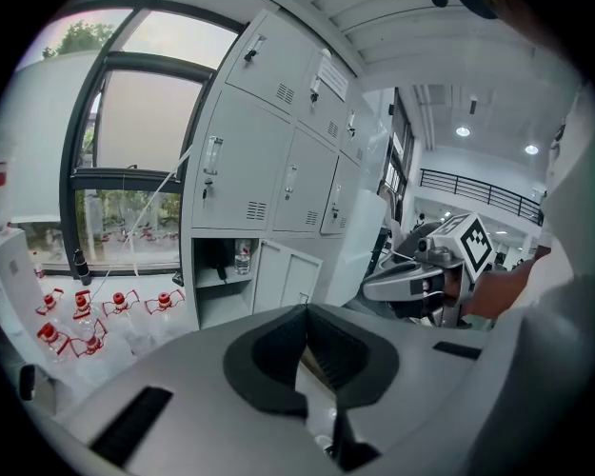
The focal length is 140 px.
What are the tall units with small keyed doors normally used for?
They are normally used for storing and locking away belongings.
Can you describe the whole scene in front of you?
I see a bright indoor room through a wide-angle lens, with a bank of grey lockers in the middle and dark-framed windows on the left. Several clear bottles with red caps and handles stand on the floor by the windows. On the right there is a device carrying a black-and-white marker, with a railed upper level beyond it.
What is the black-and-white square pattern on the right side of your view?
It is a fiducial marker, a printed tag that cameras can detect.
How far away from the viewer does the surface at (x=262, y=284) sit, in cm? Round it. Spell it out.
sixty-one centimetres
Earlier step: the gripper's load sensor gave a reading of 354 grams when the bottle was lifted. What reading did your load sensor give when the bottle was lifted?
The load sensor gave a reading of 354 grams.
